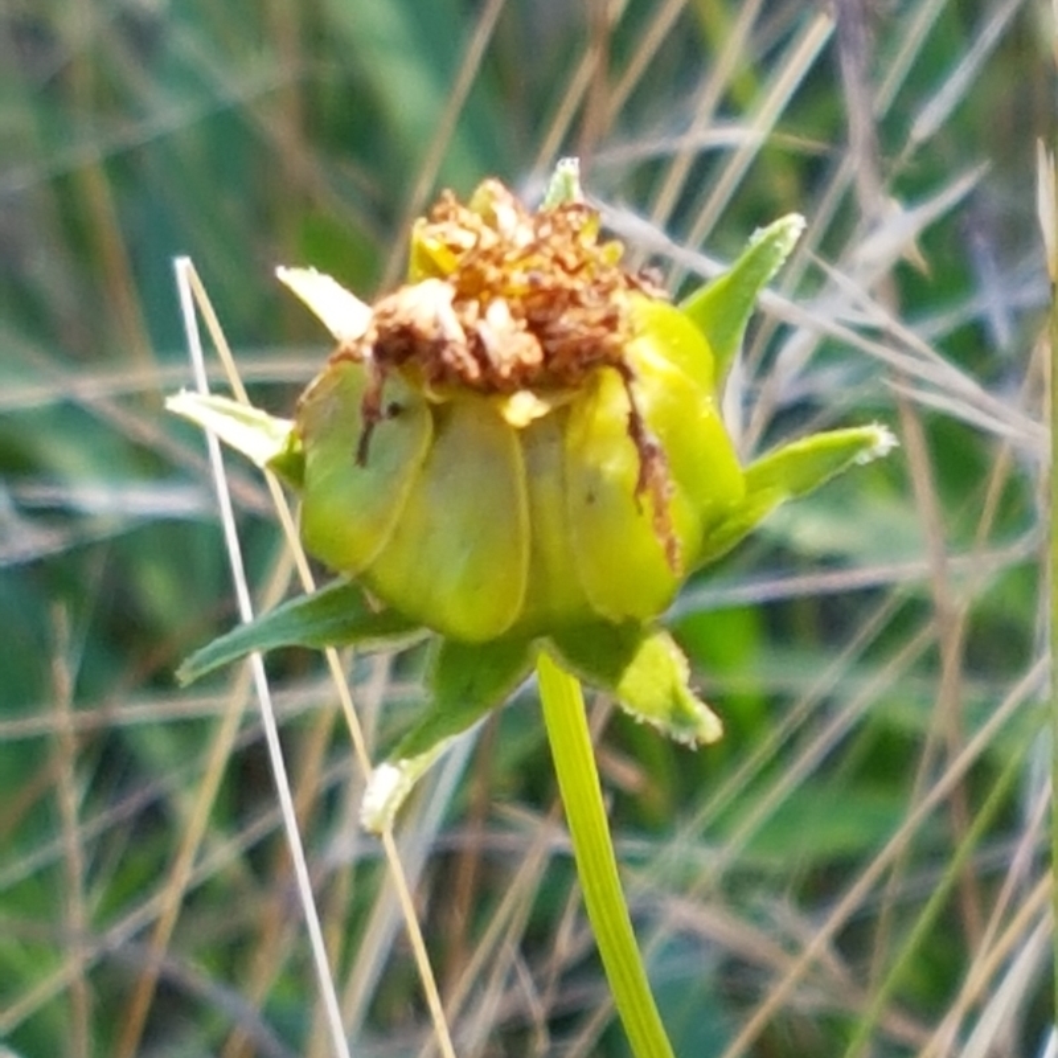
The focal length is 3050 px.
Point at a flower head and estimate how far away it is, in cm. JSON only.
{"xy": [525, 456], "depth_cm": 6.8}
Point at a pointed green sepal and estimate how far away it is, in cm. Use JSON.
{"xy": [306, 628], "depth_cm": 7.1}
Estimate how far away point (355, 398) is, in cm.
7.1
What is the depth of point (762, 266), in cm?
7.3
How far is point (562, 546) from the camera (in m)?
0.068
